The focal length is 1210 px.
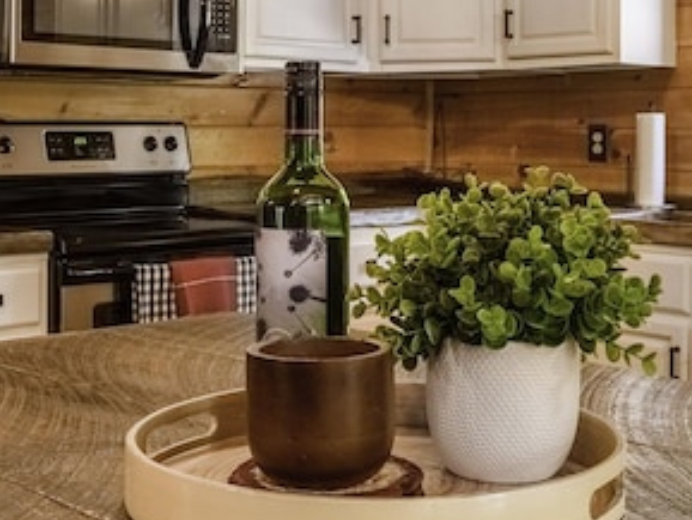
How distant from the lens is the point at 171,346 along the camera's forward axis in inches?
62.2

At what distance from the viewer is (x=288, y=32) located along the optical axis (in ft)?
12.4

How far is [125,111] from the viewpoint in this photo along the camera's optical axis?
3.72 meters

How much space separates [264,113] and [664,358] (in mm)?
1581

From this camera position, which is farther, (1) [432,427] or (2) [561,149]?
(2) [561,149]

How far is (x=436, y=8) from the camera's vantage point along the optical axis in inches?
157

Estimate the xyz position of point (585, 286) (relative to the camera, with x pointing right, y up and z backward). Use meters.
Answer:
(0.17, -0.02, -0.88)

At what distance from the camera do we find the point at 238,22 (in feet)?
11.7

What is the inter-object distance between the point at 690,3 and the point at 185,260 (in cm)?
188

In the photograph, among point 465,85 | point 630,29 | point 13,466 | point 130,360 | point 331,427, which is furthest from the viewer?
point 465,85

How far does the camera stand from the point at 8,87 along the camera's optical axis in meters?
3.47

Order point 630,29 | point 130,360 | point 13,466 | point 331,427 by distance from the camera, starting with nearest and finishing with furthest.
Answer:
point 331,427 < point 13,466 < point 130,360 < point 630,29

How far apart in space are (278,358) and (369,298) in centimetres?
12

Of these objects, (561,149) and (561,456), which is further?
(561,149)

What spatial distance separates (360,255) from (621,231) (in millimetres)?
2600

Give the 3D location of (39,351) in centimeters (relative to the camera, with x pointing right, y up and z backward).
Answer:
(-39, -11, -154)

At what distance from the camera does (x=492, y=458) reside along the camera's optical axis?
937 mm

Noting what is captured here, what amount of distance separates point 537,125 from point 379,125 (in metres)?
0.59

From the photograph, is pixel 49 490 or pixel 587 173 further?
pixel 587 173

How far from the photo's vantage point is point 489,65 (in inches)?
157

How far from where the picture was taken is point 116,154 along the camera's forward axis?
3.58m

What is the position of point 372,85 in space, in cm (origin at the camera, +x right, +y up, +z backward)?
(10, 65, -445)

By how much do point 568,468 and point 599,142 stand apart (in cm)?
323
